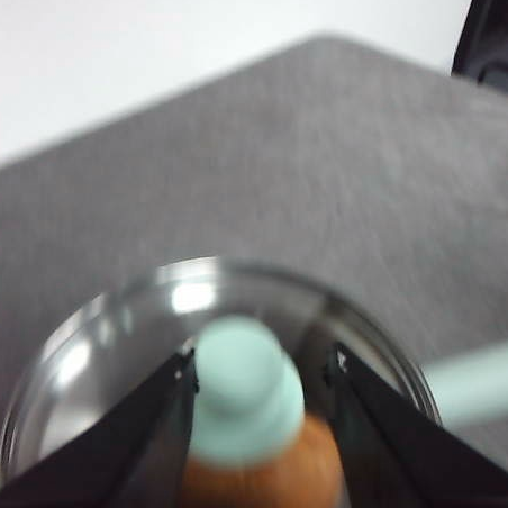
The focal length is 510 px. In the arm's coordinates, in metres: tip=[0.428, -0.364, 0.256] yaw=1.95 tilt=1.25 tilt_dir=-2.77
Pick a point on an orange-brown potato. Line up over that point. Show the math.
Orange-brown potato: at (261, 473)
Spot straight below the gripper: (261, 503)
Error right in the picture ~ 0.000 m
Error up in the picture ~ 0.009 m
Picture right, in the arm's axes = (cos(yaw), sin(yaw)) = (cos(1.95), sin(1.95)) = (-0.370, 0.929)
Picture up, in the arm's axes = (-sin(yaw), cos(yaw)) = (-0.929, -0.370)
Move = error right * picture right + error up * picture up = 0.000 * (-0.370, 0.929) + 0.009 * (-0.929, -0.370) = (-0.008, -0.003) m
New position = tip + move = (0.428, -0.364) + (-0.008, -0.003) = (0.420, -0.367) m
Distance to move = sqrt((-0.008)**2 + (-0.003)**2) = 0.009 m
Lined up already (within 0.02 m)? 0.009 < 0.02, so yes
